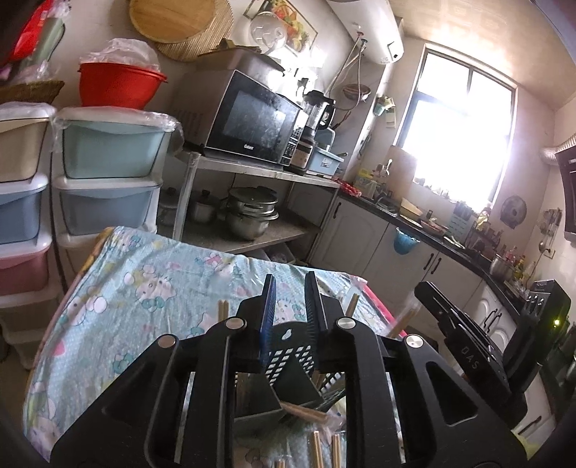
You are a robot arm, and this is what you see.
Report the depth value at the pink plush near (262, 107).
This photo doesn't show any pink plush.
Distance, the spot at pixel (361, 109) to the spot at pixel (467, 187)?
A string stretched from the spot at pixel (361, 109) to the spot at pixel (467, 187) would measure 1.206 meters.
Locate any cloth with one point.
(144, 284)
